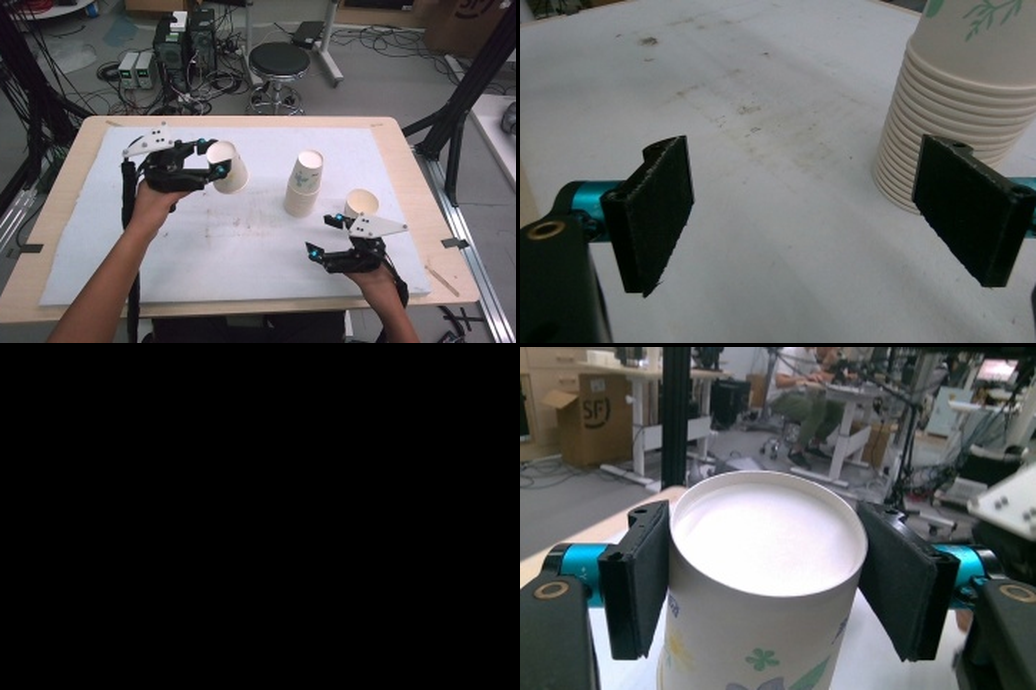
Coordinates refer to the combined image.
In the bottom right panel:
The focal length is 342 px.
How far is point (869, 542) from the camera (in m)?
0.094
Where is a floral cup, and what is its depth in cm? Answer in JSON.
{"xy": [760, 593], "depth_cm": 7.2}
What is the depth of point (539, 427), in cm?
247.1
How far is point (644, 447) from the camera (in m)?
2.226
